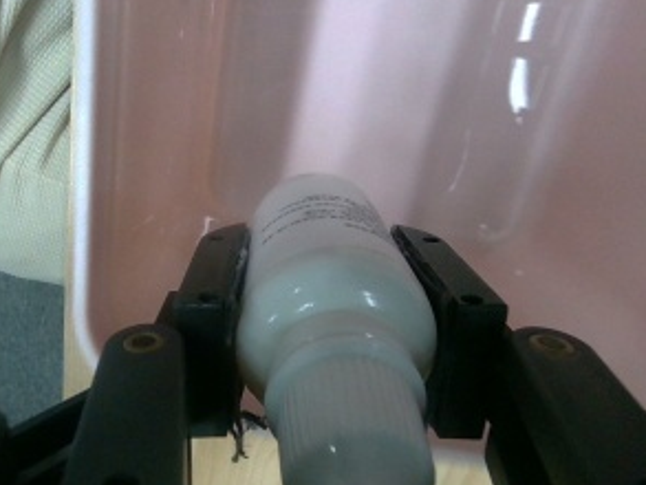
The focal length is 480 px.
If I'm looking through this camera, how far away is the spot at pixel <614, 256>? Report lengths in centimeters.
The depth is 18.6 centimeters.

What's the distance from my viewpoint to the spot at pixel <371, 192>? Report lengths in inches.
8.6 inches or so.

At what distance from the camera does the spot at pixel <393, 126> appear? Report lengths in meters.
Around 0.208 meters.

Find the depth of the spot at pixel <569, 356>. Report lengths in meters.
I'd say 0.072 meters.

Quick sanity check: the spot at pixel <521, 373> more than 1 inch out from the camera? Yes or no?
Yes

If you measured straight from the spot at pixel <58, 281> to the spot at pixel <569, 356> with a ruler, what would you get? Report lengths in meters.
I get 0.293 meters.

